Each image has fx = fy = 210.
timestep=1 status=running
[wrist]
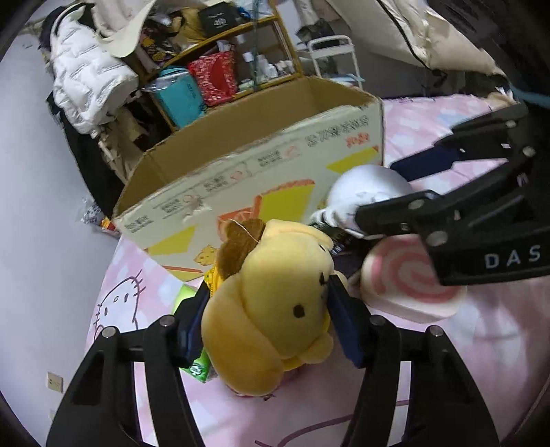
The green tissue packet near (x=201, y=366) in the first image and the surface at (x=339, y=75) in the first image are one thousand one hundred forty-five millimetres apart.
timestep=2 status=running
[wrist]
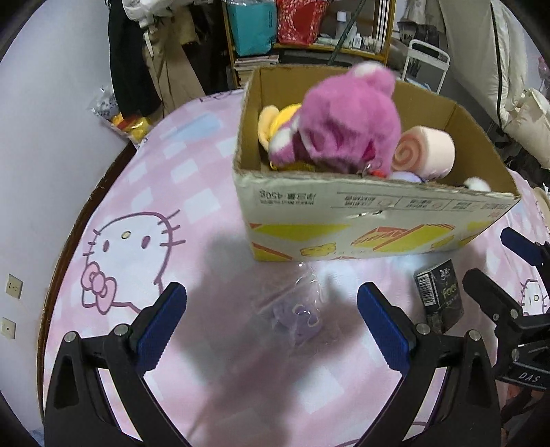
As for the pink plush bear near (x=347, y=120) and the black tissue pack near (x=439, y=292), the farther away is the black tissue pack.
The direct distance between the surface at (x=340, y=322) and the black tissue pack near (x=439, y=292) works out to ninety-seven millimetres.
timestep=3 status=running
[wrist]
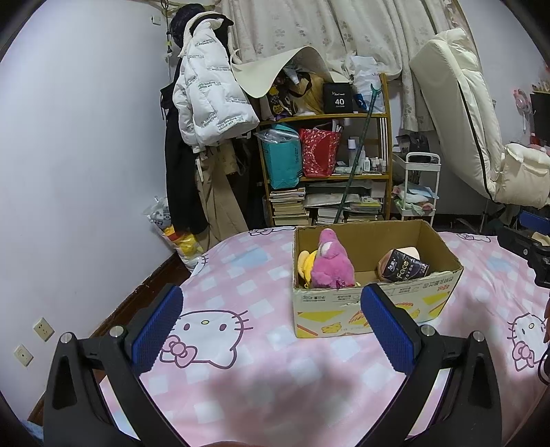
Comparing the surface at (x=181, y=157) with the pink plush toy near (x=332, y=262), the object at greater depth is the surface at (x=181, y=157).
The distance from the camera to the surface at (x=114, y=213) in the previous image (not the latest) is two hundred thirty-three millimetres.
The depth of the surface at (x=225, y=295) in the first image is eighty-four millimetres.
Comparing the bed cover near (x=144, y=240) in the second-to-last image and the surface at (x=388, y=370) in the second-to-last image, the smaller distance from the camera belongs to the surface at (x=388, y=370) in the second-to-last image.
